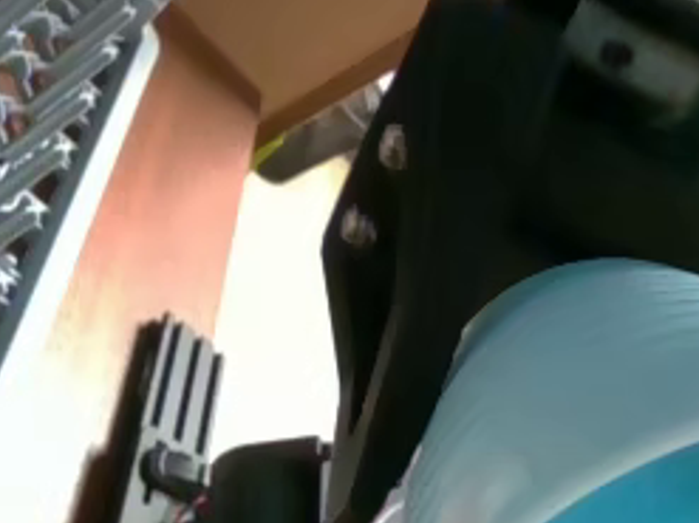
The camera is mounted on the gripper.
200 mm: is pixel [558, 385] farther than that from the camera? No
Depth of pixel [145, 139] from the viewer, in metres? It's 0.75 m away.
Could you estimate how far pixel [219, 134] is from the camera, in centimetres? Depth: 84 cm.
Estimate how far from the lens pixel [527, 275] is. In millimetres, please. Around 131 mm.
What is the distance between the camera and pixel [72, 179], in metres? Roughly 0.61 m from the viewpoint.
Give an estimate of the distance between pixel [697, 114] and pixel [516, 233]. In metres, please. I get 0.04 m.
